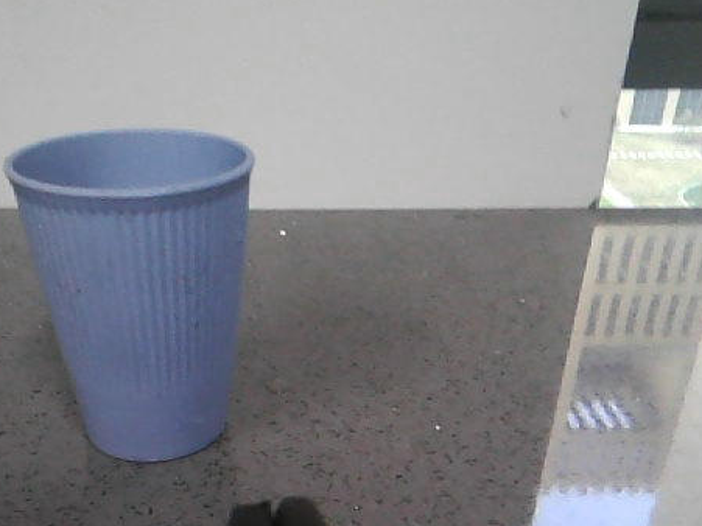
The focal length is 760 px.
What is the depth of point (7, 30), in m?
0.489
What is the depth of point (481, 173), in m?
0.534
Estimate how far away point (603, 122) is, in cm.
51.7
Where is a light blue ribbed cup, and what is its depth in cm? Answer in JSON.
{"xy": [136, 215], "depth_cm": 22.7}
